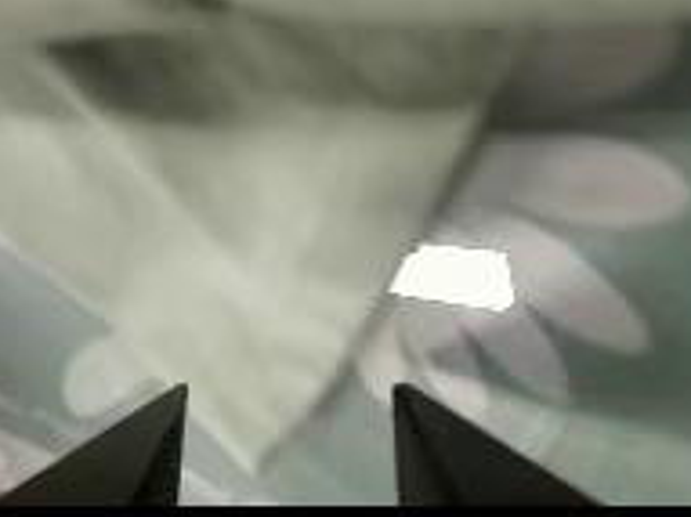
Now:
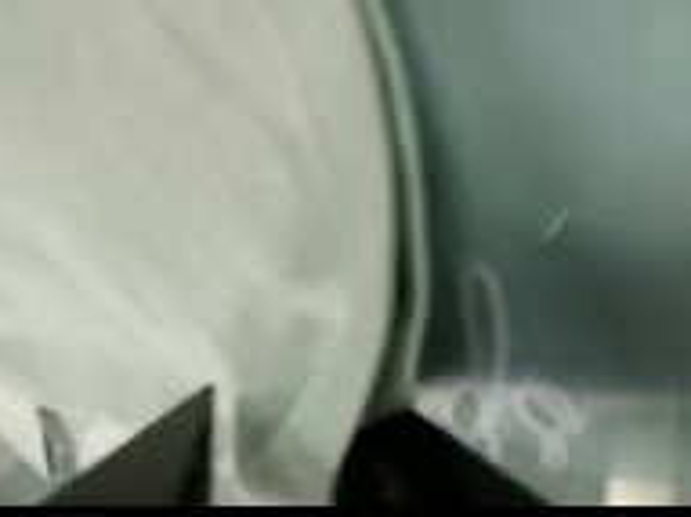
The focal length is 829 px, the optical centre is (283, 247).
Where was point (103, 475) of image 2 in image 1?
on the gripper
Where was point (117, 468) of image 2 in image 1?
on the gripper
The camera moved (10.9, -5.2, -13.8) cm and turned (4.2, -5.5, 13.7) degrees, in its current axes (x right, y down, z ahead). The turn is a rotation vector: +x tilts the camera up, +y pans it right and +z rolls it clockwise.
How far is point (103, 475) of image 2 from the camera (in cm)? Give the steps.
In image 1: it moves with the camera, so can't triangulate
Depth: about 14.0 cm
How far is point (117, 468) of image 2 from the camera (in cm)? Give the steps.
In image 1: it moves with the camera, so can't triangulate
Depth: about 14.2 cm
